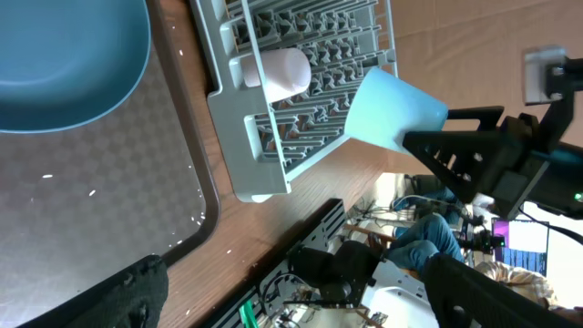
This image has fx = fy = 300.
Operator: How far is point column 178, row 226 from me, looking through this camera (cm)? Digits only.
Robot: 36.9
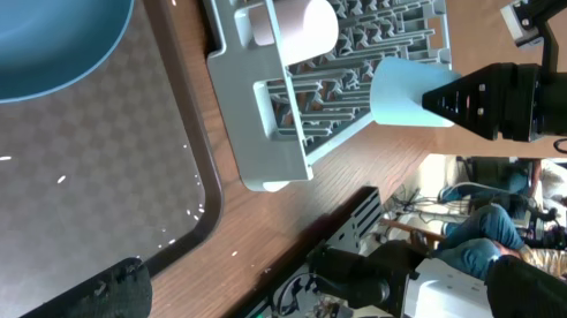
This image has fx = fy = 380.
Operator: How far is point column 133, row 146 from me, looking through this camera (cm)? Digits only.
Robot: 35.0
